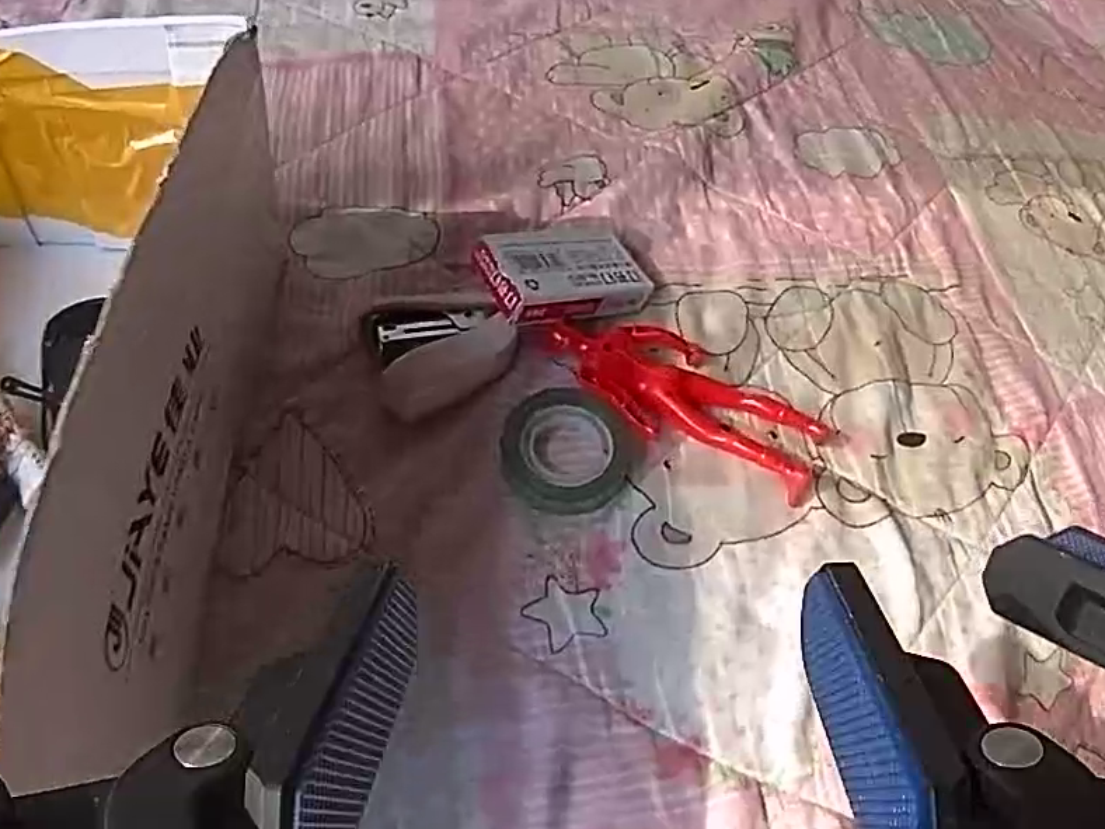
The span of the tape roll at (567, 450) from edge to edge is 5cm.
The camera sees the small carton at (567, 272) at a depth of 34cm.
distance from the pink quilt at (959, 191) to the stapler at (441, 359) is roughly 32cm
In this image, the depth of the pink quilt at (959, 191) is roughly 46cm.
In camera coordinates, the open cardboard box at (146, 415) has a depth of 20cm.
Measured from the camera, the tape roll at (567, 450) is 32cm away.
